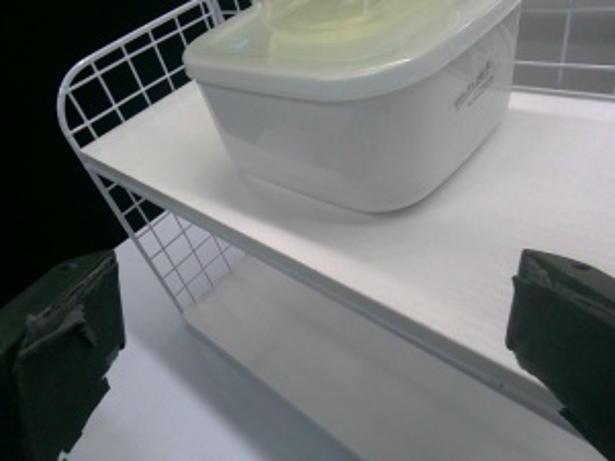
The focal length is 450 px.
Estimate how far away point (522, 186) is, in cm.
17.1
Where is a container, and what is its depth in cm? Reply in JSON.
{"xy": [356, 113], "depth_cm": 14.5}
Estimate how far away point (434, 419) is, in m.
0.30
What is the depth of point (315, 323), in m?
0.38
